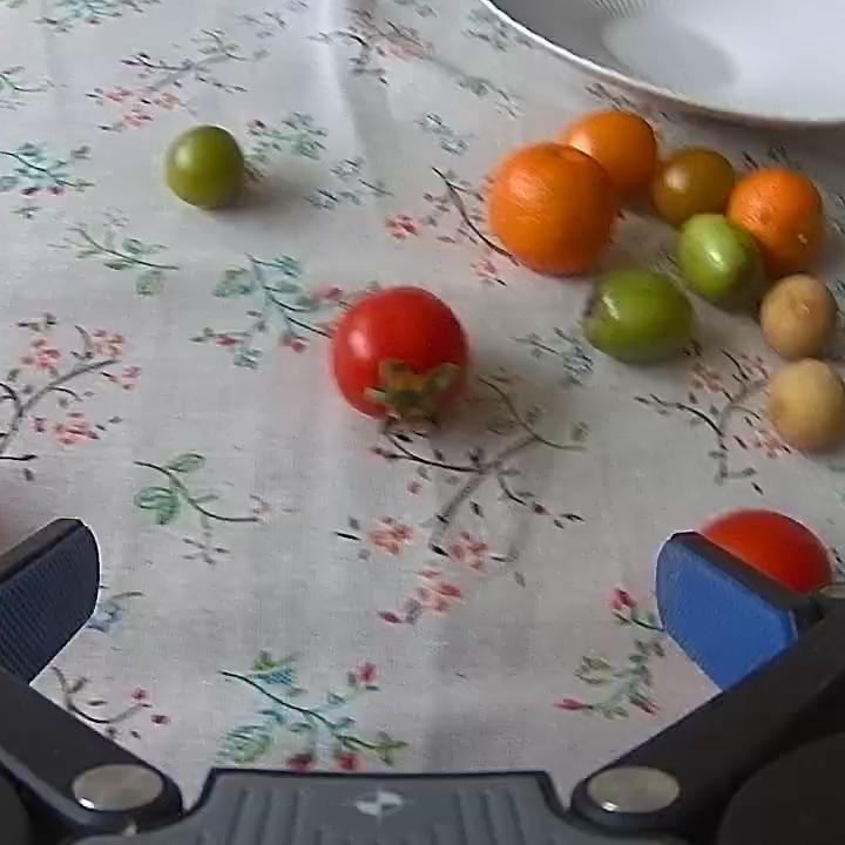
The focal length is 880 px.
Q1. the depth at the floral cloth at (322, 586) (cm)?
A1. Roughly 20 centimetres.

Q2. distance from the floral cloth at (322, 586) to the white ribbed plate at (681, 8) (cm)?
A2. Roughly 35 centimetres.

Q3. What depth would a depth sensor at the camera report for the white ribbed plate at (681, 8) (cm)?
A3. Roughly 41 centimetres.

Q4. will need to grip the round red tomato at (400, 347), how wide is it
Answer in cm.
A4. Roughly 4 centimetres.

Q5. Checking: how far is the round red tomato at (400, 347) from my camera right now (cm)?
A5. Roughly 22 centimetres.

